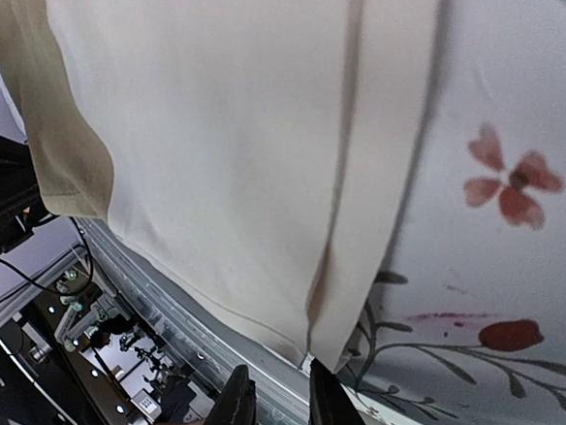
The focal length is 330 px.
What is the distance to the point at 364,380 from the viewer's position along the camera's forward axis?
3.20 inches

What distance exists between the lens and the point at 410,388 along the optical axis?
0.222ft

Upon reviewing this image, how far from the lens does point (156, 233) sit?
0.315 feet

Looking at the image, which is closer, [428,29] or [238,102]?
[428,29]

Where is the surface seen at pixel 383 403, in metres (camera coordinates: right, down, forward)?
(0.030, 0.056, 0.084)

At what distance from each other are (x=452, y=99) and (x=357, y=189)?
0.059 ft

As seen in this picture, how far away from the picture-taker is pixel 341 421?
0.062 m

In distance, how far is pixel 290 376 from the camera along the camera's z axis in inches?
5.89

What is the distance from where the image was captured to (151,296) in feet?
0.913

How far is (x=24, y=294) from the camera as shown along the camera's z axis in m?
0.613

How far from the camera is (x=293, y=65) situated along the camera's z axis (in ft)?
0.118

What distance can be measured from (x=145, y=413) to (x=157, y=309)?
3.665m

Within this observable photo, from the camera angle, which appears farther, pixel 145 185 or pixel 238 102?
pixel 145 185

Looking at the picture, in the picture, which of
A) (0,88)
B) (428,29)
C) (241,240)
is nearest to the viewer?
(428,29)

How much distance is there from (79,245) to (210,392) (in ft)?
1.642

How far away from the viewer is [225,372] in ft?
0.801

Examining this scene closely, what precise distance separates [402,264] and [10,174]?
19.0 centimetres

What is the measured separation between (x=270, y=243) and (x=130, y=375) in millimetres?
4281

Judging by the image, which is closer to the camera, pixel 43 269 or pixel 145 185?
pixel 145 185

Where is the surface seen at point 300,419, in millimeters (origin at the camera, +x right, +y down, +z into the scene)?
(12, 138, 192)

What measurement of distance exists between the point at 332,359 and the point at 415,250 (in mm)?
41

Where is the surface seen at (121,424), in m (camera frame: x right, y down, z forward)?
(-2.042, 2.711, 3.274)

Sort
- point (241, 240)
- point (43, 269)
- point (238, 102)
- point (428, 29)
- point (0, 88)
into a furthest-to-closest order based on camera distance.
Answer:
point (43, 269)
point (0, 88)
point (241, 240)
point (238, 102)
point (428, 29)
